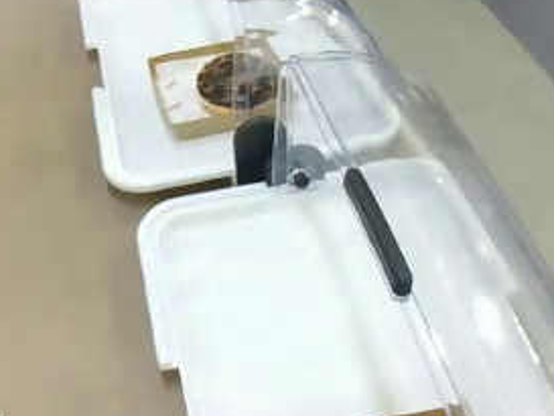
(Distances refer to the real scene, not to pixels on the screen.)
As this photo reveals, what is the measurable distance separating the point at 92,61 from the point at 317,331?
19.08 inches

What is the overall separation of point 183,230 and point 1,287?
177 millimetres

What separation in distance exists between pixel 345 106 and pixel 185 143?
276mm

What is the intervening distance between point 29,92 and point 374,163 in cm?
53.5

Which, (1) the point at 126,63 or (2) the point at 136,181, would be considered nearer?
(2) the point at 136,181

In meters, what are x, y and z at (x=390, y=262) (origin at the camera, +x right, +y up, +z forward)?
(0.062, -0.029, 0.396)

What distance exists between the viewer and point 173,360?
1.804 feet

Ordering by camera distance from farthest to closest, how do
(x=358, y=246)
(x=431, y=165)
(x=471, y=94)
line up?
(x=471, y=94) → (x=358, y=246) → (x=431, y=165)

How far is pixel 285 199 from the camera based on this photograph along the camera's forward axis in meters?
0.69

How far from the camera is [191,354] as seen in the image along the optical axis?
575 mm

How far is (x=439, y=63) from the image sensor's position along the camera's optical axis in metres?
2.42

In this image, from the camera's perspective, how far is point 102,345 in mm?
591

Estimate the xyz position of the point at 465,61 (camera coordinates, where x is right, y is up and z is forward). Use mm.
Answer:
(653, 499, 2442)

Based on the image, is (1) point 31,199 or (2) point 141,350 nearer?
(2) point 141,350

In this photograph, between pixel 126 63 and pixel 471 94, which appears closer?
pixel 126 63

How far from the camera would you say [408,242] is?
41.4 centimetres

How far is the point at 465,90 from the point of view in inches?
91.27

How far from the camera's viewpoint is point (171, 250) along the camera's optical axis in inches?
25.54

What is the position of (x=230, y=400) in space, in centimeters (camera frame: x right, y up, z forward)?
(-3.4, -14.7, 54.8)

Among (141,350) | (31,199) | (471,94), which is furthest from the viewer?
(471,94)

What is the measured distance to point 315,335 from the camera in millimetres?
589

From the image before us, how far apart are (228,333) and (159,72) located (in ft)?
1.24

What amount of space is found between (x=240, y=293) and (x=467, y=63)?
6.615 ft
